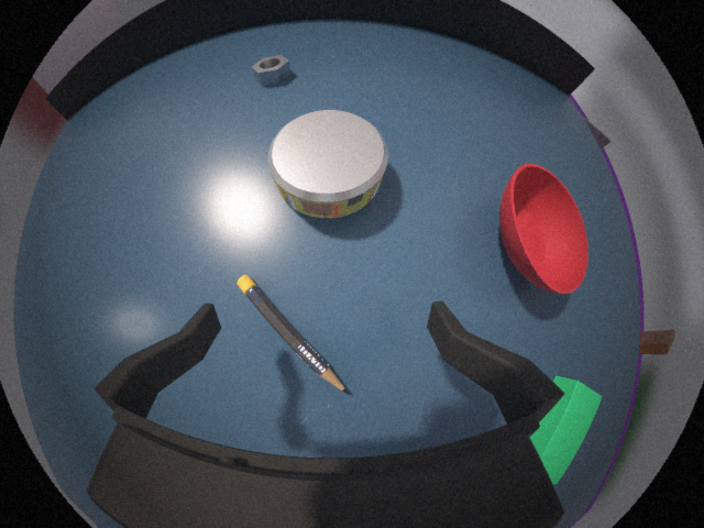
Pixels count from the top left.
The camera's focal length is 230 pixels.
> How far from the spot at pixel (x=416, y=350) is the pencil at (x=288, y=332) (cm)? No need to be exact. Tell me briefly.
Close to 9 cm.
> Can you tell if the can at (x=328, y=163) is more than 20 cm away from the camera? True or false?
False.
> Tell me the distance between the camera and the pencil at (x=288, y=332). Give it in cm. No need to be exact. Answer in a sentence.
It's roughly 14 cm from the lens.
> What's the depth to the box at (x=557, y=418) (cm)? No need to be exact. Answer in a sentence.
The camera is 12 cm from the box at (x=557, y=418).
> I'm wondering how far the box at (x=557, y=418) is from the nut at (x=271, y=74). Give it in cm. No need to be exact. Tell me briefly.
Straight line: 46 cm.
> Distance of the spot at pixel (x=253, y=58) from the lens (cm)? No need to be exact. Answer in a sentence.
It's about 21 cm away.
